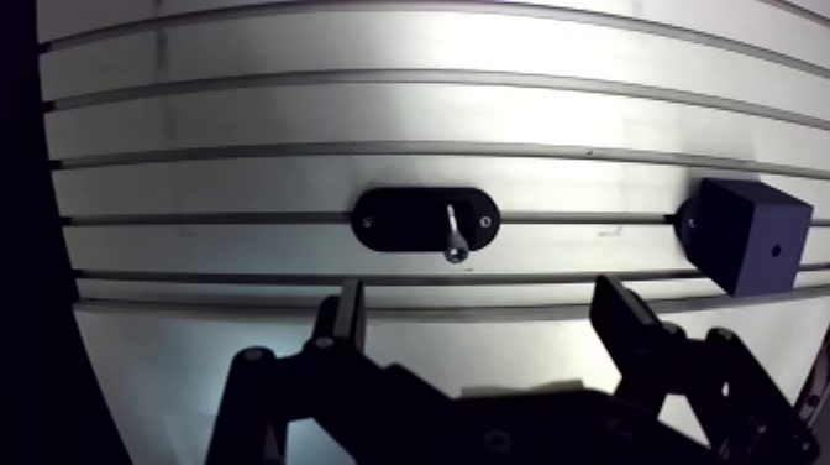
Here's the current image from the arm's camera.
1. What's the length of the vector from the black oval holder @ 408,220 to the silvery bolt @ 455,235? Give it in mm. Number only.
40
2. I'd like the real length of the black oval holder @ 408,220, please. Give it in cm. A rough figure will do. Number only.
10
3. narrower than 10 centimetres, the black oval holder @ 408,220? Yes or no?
yes
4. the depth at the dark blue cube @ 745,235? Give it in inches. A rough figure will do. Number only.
11
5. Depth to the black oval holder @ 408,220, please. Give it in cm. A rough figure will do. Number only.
32
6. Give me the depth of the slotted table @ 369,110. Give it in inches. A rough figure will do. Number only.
12
